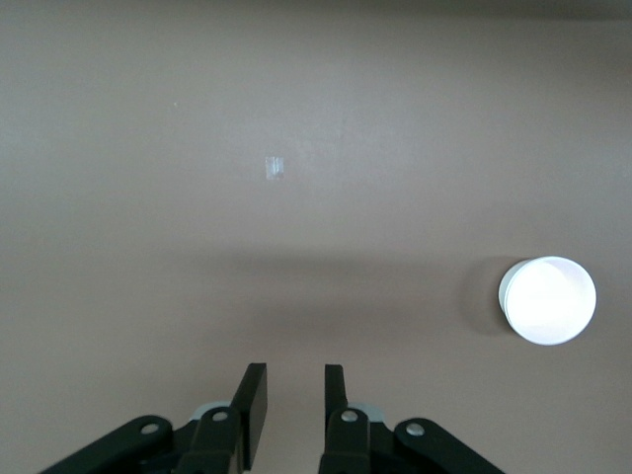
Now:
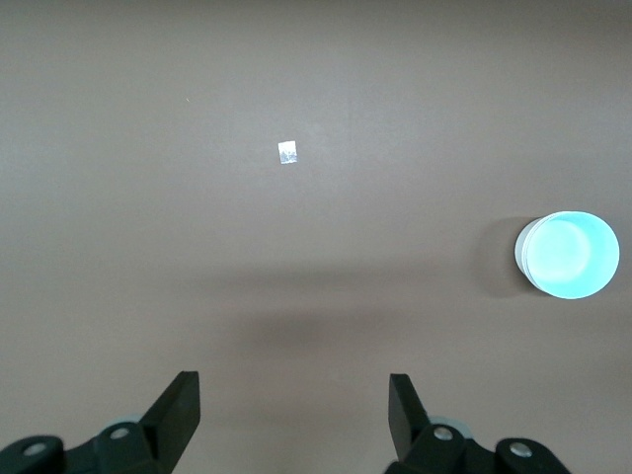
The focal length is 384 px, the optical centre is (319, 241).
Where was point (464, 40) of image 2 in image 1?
[466, 71]
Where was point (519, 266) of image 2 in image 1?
[501, 306]
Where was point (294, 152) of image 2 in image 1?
[281, 169]
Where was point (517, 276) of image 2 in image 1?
[499, 316]
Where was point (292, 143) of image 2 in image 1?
[280, 159]
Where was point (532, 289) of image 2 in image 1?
[510, 330]
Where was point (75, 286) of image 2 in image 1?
[44, 284]
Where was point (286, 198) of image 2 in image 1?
[269, 215]
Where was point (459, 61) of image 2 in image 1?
[459, 92]
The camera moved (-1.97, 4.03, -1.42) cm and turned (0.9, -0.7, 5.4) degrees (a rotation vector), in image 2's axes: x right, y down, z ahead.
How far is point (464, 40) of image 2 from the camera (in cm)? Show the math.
Match in image 1: (466, 71)
Lens distortion: small
Corrected for the turn = (466, 71) rotated by (-0.9, 0.7, -5.4) degrees = (454, 64)
Shift in y = 64 − 40 = 24 px
Pixels from centre = 64 − 241 = -177 px
Depth = (focal length × move down − pixels from centre × move ahead) ÷ shift = (384 × 4.03 − (-177) × (-1.42)) ÷ 24 = (1547.52 − 251.34) ÷ 24 = 1296.18 ÷ 24 = 54.0 cm
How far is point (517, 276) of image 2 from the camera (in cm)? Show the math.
Match in image 1: (499, 316)
Lens distortion: small
Corrected for the turn = (499, 316) rotated by (-0.9, 0.7, -5.4) degrees = (512, 305)
Shift in y = 305 − 276 = 29 px
Pixels from centre = 305 − 241 = 64 px
Depth = (focal length × move down − pixels from centre × move ahead) ÷ shift = (384 × 4.03 − 64 × (-1.42)) ÷ 29 = (1547.52 − (-90.88)) ÷ 29 = 1638.4 ÷ 29 = 56.5 cm
